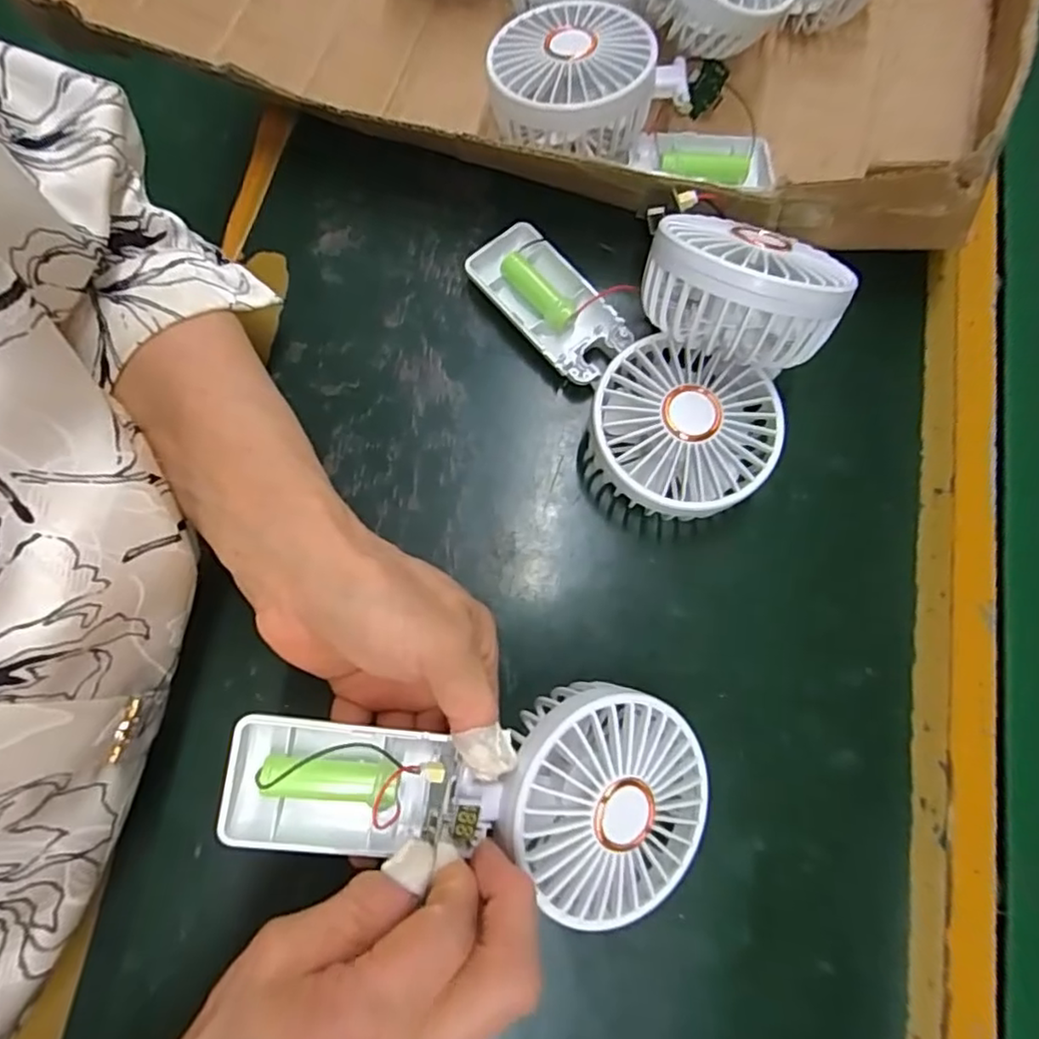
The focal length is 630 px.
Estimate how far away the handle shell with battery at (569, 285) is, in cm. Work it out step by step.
Endpoints: (476, 250), (599, 377)
True span ≈ 9.4 cm
Apparent span = √((599 − 476)² + (377 − 250)²) = 177 px
Depth = focal length × true span ÷ apparent span = 630 × 9.4 ÷ 177 = 33.5 cm
